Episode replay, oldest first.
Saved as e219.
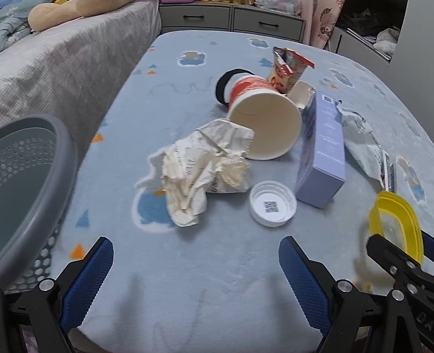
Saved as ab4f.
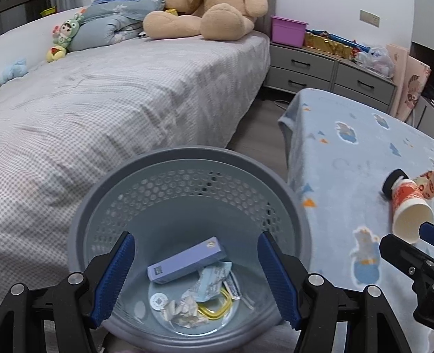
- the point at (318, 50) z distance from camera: 122 centimeters
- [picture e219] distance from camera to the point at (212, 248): 15 centimeters
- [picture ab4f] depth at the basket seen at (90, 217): 22 centimeters
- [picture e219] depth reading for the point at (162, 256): 15 centimeters
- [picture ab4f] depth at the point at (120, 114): 33 centimeters
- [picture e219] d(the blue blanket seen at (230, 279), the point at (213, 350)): 5 centimeters
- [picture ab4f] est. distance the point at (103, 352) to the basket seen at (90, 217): 46 centimeters
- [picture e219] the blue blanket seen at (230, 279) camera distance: 14 centimeters
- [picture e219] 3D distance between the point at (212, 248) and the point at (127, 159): 12 centimeters
